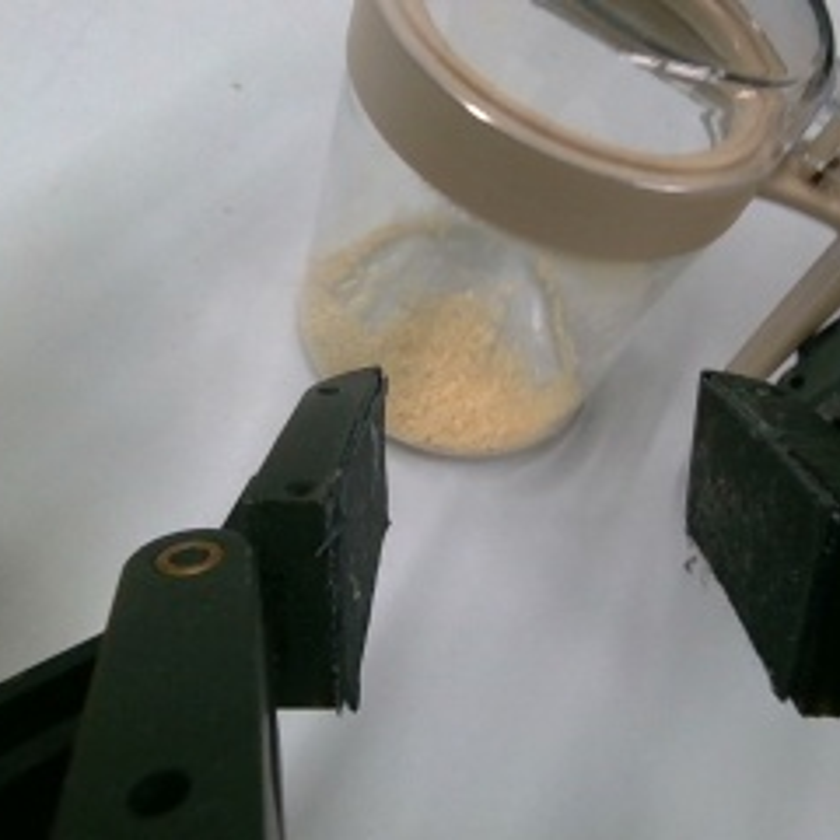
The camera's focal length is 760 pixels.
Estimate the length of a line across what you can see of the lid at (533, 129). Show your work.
Physical size: about 6.9 cm
Edge pixels: (379, 129), (799, 129)
Size in pixels = 799 - 379 = 420 px
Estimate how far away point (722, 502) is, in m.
0.10
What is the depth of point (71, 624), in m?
0.14
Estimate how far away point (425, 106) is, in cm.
11.3
